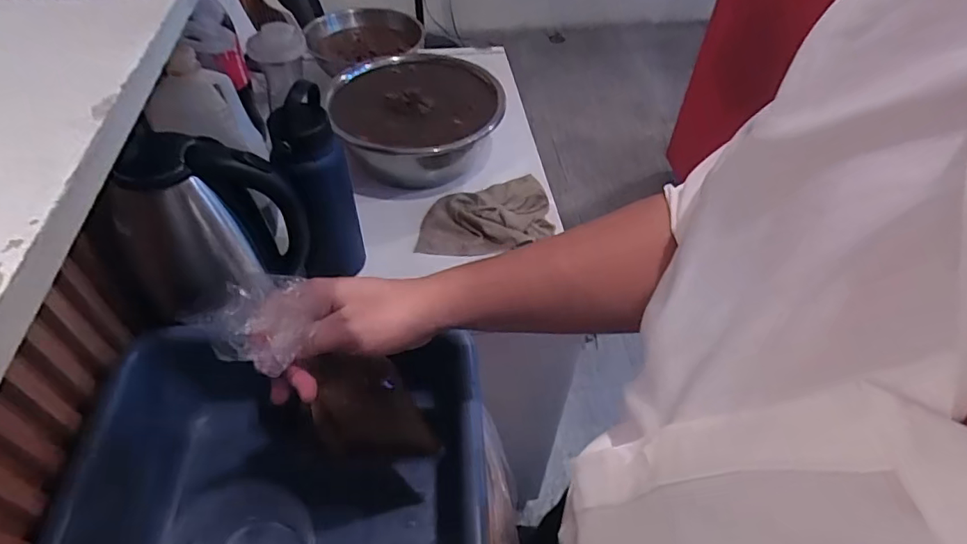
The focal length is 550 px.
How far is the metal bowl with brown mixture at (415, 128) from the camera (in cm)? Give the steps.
Edge pixels: (324, 106), (506, 105)
True size ≈ 30.0 cm
Size in pixels = sqrt((506 - 324)^2 + (106 - 105)^2) = 182 px
Depth = focal length * true size / size in pixels = 550 * 30.0 / 182 = 90.7 cm
